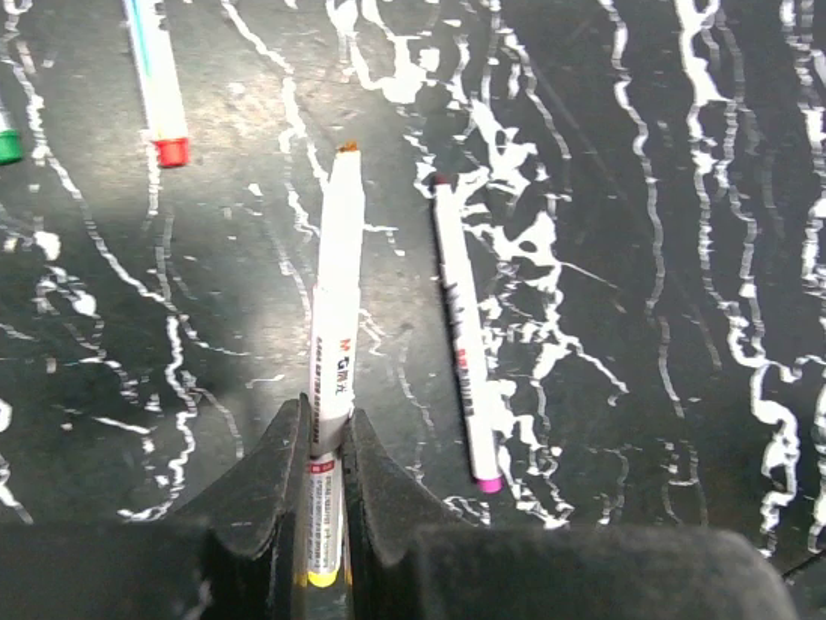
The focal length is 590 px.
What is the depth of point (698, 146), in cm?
25.2
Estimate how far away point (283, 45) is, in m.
0.196
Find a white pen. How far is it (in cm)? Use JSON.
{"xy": [456, 268], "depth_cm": 22.4}
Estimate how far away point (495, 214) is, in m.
0.231
